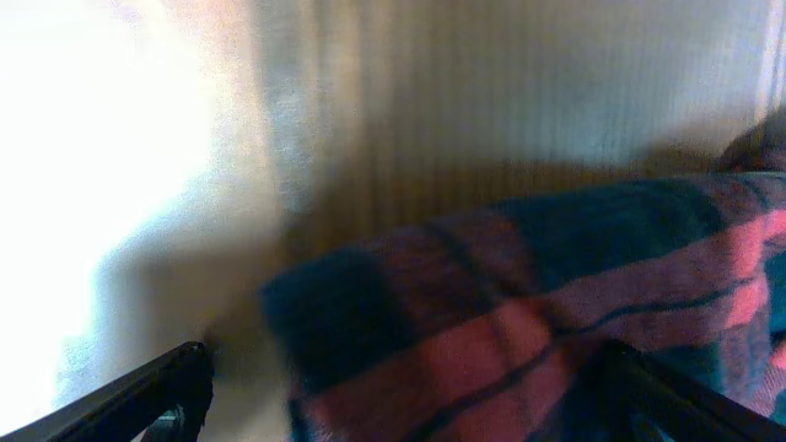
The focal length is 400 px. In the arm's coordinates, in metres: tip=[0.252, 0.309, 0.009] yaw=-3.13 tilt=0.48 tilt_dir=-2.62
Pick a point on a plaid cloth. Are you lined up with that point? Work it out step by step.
Plaid cloth: pixel (516, 332)
Where the gripper would land: (392, 363)
Gap right in the image ≈ 0.016 m
Gap up in the image ≈ 0.016 m
Image right, in the arm's axes = (cos(yaw), sin(yaw)) = (cos(-3.13), sin(-3.13)) = (-1.000, -0.012)
Image up, in the arm's axes = (-sin(yaw), cos(yaw)) = (0.012, -1.000)
Move = gap right × image right + gap up × image up = 0.016 × (-1.000, -0.012) + 0.016 × (0.012, -1.000) = (-0.016, -0.016) m
New position = tip + move = (0.252, 0.309) + (-0.016, -0.016) = (0.236, 0.293) m
Distance to move = √((-0.016)² + (-0.016)²) = 0.023 m
Lined up (within 0.02 m)? 0.023 ≥ 0.02, so no
